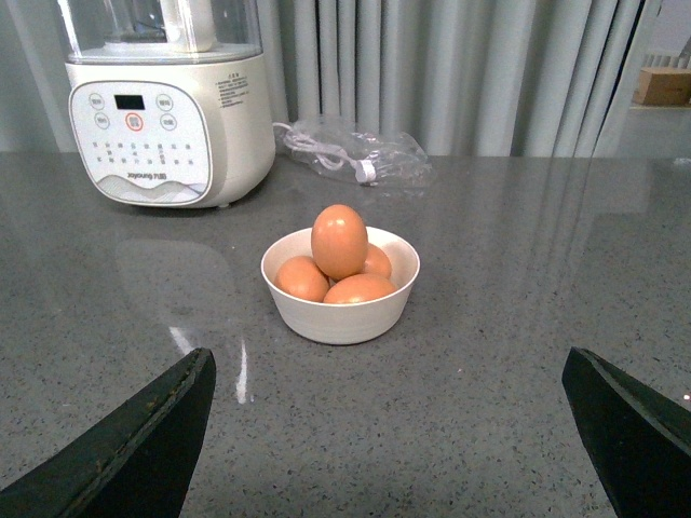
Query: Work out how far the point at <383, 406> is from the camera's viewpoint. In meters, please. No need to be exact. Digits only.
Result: 0.26
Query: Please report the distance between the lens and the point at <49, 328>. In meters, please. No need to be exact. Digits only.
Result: 0.33
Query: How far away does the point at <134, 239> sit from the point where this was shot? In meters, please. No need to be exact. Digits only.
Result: 0.46
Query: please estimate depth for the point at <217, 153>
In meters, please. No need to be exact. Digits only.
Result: 0.46
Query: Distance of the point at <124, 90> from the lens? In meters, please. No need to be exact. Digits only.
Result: 0.42
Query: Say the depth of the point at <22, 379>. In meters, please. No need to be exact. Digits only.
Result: 0.28
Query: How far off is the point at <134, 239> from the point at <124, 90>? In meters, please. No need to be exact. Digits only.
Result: 0.15
